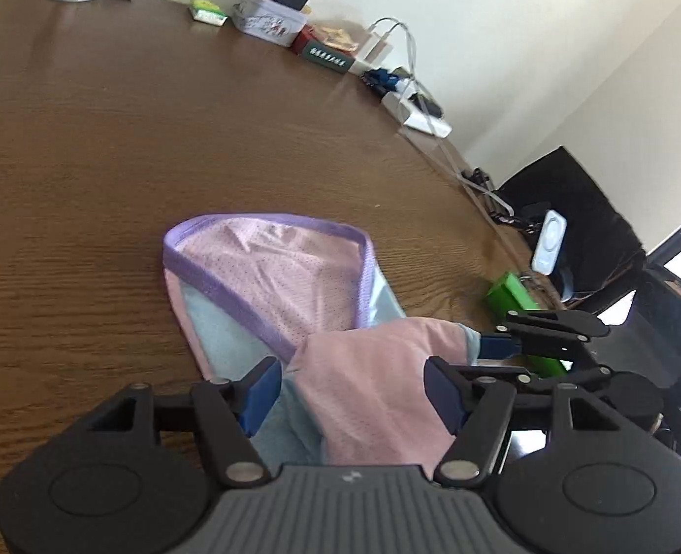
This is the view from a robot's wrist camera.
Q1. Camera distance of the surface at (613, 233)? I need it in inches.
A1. 30.5

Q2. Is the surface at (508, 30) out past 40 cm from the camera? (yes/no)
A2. Yes.

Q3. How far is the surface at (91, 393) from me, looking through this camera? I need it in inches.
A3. 4.9

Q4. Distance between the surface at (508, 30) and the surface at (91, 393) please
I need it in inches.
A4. 40.5

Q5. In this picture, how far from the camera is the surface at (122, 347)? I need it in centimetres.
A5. 14.6

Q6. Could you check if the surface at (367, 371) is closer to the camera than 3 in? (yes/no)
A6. No.

